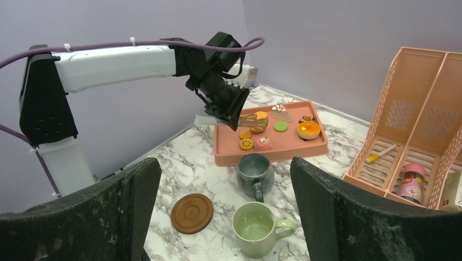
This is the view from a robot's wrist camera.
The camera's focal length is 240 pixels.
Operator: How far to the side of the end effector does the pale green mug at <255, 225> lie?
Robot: right: 5.8 centimeters
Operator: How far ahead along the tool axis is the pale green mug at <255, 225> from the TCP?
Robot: 9.6 centimeters
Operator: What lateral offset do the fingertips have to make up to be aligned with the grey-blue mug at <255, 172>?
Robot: right: 6.4 centimeters
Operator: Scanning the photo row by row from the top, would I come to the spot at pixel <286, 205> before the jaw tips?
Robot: no
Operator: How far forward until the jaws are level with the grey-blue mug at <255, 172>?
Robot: 21.8 centimeters
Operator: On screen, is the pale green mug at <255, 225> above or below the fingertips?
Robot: below
